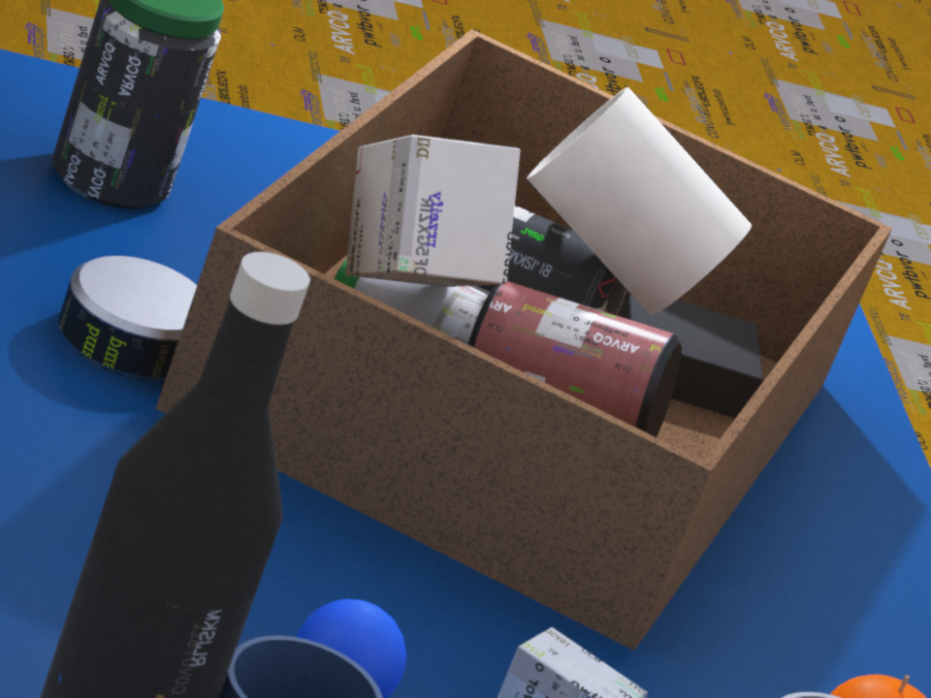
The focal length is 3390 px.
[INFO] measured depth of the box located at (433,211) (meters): 1.87
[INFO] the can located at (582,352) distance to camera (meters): 1.89
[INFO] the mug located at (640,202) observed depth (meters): 1.97
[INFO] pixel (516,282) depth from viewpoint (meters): 2.04
